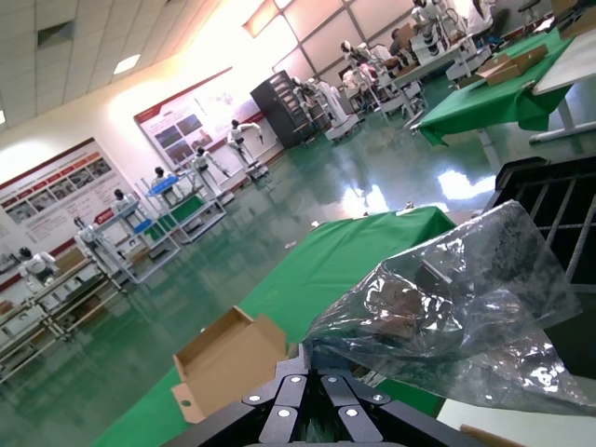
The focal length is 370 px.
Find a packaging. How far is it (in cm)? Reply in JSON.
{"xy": [230, 360], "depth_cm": 97.2}
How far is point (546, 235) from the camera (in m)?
0.527
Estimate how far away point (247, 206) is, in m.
6.987
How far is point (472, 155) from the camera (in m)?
3.356
